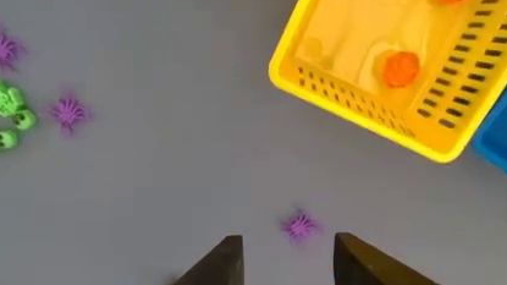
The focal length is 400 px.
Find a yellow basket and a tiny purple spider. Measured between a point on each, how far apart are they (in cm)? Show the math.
Yellow basket: at (368, 14), depth ≈ 23.7 cm
Tiny purple spider: at (70, 111), depth ≈ 26.0 cm
Difference in the image plane ≈ 19.7 cm
Depth difference = 26.0 - 23.7 = 2.3 cm
Total distance = √(difference in the image plane² + depth difference²) = √(19.7² + 2.3²) = 19.8 cm
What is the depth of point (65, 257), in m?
0.297
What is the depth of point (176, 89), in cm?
25.6
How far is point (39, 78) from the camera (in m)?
0.254
